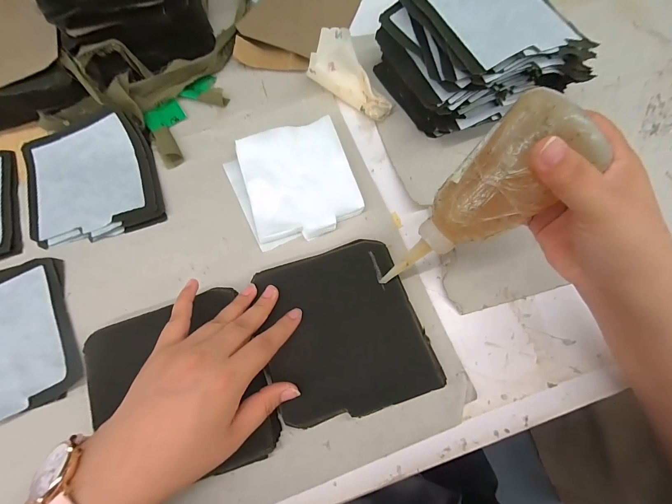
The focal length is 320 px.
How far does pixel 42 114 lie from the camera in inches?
13.44

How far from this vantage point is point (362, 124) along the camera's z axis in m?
0.363

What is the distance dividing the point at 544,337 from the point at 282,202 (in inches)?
10.52

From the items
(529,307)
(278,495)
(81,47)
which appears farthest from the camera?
(81,47)

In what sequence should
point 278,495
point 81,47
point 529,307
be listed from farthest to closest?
point 81,47 > point 529,307 > point 278,495

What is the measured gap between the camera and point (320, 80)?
1.191ft

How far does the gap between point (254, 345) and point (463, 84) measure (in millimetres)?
293

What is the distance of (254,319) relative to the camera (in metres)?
0.256

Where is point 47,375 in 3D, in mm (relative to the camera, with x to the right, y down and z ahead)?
(-243, 104, 267)

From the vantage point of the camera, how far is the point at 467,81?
0.954 ft

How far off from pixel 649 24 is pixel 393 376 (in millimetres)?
543

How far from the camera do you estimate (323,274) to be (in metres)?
0.289

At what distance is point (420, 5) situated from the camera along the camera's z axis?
0.303 meters

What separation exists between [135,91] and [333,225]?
282 millimetres

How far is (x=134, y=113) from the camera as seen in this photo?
0.349 metres

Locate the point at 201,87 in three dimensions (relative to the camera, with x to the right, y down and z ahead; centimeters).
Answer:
(-16.1, -19.6, 37.8)

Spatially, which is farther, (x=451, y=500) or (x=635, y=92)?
(x=635, y=92)

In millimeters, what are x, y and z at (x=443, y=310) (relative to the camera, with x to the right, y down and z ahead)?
(97, 53, 286)

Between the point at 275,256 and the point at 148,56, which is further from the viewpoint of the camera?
the point at 148,56

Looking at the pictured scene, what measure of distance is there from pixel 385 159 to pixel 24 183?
39.2cm

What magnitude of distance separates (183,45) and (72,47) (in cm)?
11.1

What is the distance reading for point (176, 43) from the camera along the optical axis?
14.04 inches

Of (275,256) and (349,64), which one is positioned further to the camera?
(349,64)
